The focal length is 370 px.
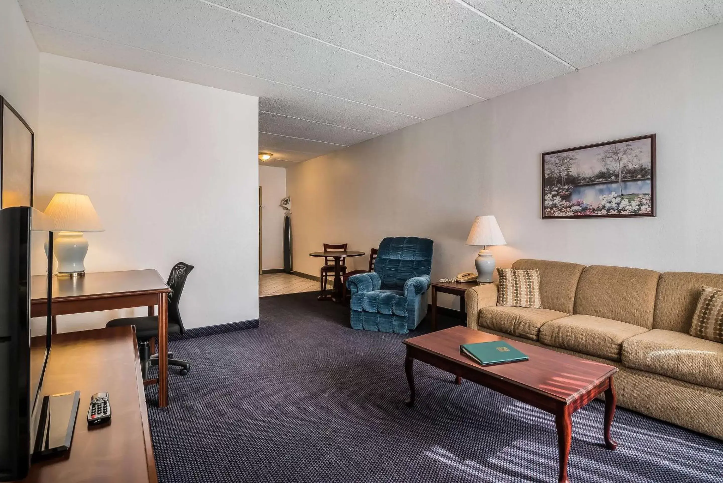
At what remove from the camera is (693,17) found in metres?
2.56

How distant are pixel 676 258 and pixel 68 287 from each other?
14.2ft

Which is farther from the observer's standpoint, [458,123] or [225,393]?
[458,123]

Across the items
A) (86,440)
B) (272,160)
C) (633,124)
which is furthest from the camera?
(272,160)

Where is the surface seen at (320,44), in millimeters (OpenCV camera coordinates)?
(-322, -1553, 2932)

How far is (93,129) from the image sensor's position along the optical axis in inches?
131

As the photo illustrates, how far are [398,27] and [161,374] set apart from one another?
286 centimetres

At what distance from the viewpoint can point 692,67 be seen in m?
2.78

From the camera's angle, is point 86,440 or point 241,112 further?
point 241,112

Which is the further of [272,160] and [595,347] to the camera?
[272,160]

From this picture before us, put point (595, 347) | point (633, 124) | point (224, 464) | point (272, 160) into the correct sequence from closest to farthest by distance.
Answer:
point (224, 464)
point (595, 347)
point (633, 124)
point (272, 160)

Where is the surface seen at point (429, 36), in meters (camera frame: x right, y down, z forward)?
(0.51, -1.54, 2.78)

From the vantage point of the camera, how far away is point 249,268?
4.25 m

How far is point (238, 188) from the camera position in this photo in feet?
13.5

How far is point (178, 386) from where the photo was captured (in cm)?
272

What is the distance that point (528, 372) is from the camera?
1.90 m

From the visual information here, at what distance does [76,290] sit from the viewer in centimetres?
225

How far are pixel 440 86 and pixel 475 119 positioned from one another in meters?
0.79

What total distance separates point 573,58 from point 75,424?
13.0 ft

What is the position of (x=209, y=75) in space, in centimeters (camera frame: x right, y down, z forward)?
(-145, -159, 355)

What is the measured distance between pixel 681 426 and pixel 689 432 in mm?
44

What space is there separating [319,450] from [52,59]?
148 inches

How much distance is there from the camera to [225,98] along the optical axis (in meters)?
3.98
